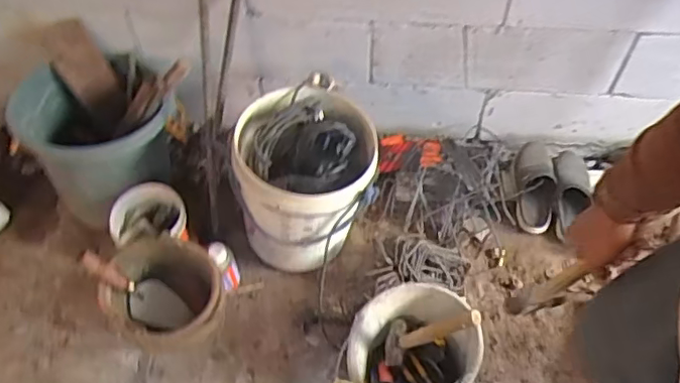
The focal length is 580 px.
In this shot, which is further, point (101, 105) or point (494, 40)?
point (101, 105)

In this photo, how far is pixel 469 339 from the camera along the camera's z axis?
1160mm

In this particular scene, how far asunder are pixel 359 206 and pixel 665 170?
765 mm

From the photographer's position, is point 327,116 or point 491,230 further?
point 491,230

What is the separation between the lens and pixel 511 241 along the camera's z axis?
4.899 ft

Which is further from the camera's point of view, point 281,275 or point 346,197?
point 281,275

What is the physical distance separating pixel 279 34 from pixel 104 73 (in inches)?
18.55

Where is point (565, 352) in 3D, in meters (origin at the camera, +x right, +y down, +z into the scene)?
(0.516, 0.368, 1.327)

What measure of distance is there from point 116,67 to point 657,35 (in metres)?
1.313

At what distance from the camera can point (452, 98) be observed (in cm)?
155.5

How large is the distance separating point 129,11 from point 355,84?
0.577 meters

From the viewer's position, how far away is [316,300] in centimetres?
147.4

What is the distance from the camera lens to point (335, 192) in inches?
46.90

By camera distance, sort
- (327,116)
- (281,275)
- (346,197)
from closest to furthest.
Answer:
(346,197) → (327,116) → (281,275)

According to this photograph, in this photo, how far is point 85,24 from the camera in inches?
54.32

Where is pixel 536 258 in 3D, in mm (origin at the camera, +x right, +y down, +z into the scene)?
(501, 171, 1479)

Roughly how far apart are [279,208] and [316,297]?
1.211 ft

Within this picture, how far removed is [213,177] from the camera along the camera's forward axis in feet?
4.806

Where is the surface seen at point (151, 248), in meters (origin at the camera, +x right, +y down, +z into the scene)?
(-0.432, 0.131, 1.330)

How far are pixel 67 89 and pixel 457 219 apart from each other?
1062 millimetres

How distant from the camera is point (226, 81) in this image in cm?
155.6

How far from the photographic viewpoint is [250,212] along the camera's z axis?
1.320m

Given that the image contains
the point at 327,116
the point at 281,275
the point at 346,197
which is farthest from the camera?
the point at 281,275
